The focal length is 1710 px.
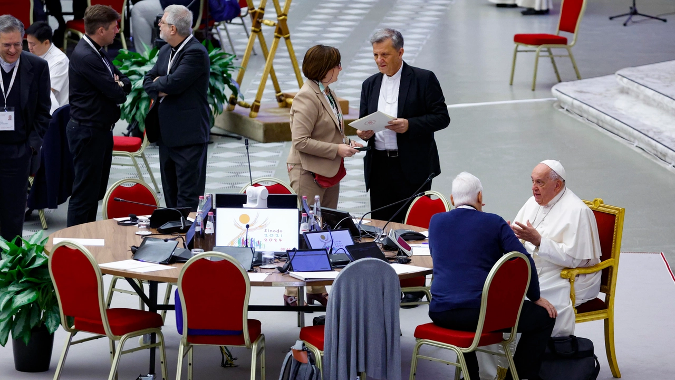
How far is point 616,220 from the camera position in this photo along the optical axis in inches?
351

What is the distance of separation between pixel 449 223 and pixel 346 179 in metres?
8.45

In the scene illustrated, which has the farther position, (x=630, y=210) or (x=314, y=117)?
(x=630, y=210)

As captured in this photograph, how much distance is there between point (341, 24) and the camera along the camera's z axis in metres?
30.7

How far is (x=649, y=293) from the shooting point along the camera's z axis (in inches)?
442

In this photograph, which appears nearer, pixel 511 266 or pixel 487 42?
pixel 511 266

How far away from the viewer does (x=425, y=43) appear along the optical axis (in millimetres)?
27969

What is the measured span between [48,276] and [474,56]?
18.6m

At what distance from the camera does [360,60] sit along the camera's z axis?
25.6 metres

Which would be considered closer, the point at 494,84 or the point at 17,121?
the point at 17,121

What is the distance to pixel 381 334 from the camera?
24.8 ft

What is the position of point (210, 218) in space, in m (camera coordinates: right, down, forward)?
(-0.68, 0.15, 9.05)

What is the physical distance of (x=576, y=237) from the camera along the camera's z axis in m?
8.55

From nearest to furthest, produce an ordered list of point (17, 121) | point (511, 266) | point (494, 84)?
point (511, 266) < point (17, 121) < point (494, 84)

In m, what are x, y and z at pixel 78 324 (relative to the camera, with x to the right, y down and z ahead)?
(-1.23, 0.64, 8.12)

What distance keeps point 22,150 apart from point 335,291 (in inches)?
174

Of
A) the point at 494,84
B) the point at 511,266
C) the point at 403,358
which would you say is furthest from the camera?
the point at 494,84

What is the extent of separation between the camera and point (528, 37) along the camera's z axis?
2219 centimetres

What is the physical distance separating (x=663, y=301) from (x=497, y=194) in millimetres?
4228

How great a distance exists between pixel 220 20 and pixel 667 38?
859cm

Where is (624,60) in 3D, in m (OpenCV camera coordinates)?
(4.23, -1.90, 25.11)

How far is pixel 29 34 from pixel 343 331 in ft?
25.7

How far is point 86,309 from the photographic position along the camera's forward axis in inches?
313
